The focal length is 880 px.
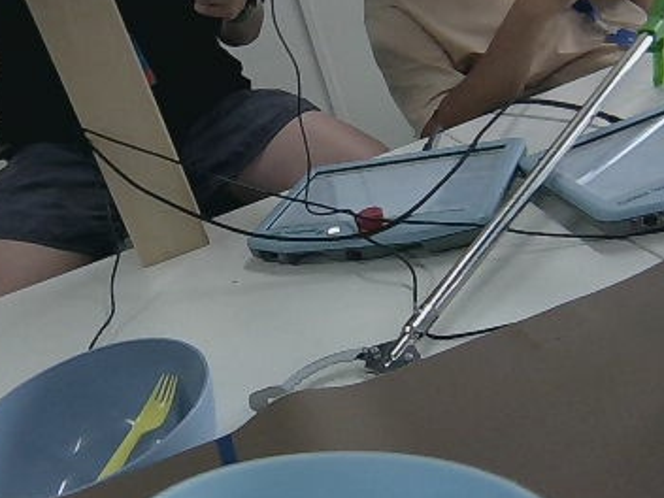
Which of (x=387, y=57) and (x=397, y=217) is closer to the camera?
(x=397, y=217)

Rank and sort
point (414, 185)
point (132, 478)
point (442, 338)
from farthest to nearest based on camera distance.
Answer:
point (414, 185)
point (442, 338)
point (132, 478)

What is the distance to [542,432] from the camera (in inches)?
18.49

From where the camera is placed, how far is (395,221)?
0.938 m

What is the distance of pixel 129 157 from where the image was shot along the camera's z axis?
106.9cm

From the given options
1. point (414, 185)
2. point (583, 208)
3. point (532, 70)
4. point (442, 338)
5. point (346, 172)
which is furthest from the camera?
point (532, 70)

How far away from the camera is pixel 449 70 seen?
1426 mm

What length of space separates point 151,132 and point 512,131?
1.572ft

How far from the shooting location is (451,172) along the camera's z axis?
1.018 metres

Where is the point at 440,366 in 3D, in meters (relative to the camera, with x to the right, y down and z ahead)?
(0.067, 0.073, 0.548)

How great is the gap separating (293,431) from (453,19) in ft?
3.461

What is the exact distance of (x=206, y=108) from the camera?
4.648ft

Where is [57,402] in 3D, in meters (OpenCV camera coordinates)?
(-0.219, 0.123, 0.691)

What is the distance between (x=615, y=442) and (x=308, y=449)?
165 millimetres

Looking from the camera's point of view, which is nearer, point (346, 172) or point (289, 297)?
point (289, 297)

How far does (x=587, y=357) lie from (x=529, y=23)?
35.35 inches

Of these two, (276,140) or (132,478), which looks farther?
(276,140)

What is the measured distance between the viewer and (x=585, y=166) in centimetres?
96.7

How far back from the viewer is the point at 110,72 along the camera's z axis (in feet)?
3.398

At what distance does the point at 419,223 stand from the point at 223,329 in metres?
0.233

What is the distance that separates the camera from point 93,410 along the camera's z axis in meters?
0.696

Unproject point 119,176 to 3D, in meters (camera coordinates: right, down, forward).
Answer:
(-0.264, -0.090, 1.075)

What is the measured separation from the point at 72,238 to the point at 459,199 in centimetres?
60.7
